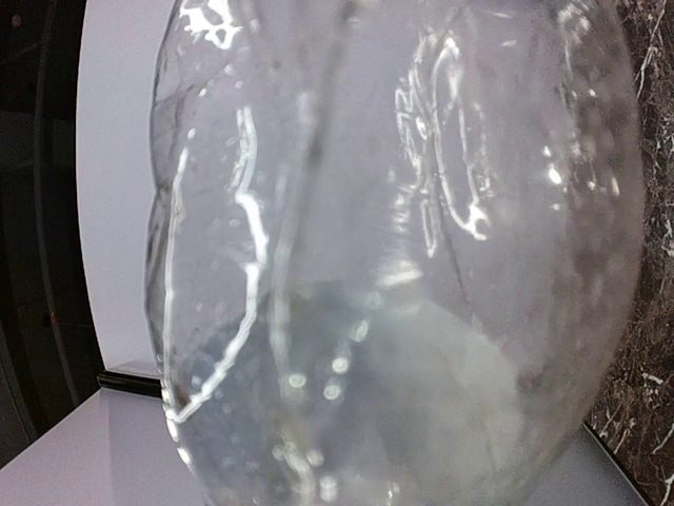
From the camera, how far is the spot at pixel x=166, y=477? (in centimetres) Reply in plain English.
Looking through the camera, the spot at pixel x=166, y=477 is about 42.9 centimeters away.
From the camera, how far is the spot at pixel x=138, y=110? (in centimetres) Reply in plain English.
Looking through the camera, the spot at pixel x=138, y=110 is about 56.5 centimeters away.
From the camera, how far is the spot at pixel x=47, y=37? (in centimetres) Reply in plain English.
Looking through the camera, the spot at pixel x=47, y=37 is about 154.1 centimeters away.
From the camera, how far is the spot at pixel x=20, y=152? (in centimetres) Reply in plain English.
Looking through the camera, the spot at pixel x=20, y=152 is about 169.6 centimeters away.
From the camera, how far is the spot at pixel x=576, y=451? (in centimetres) Reply in plain English.
Looking through the camera, the spot at pixel x=576, y=451 is about 40.8 centimeters away.
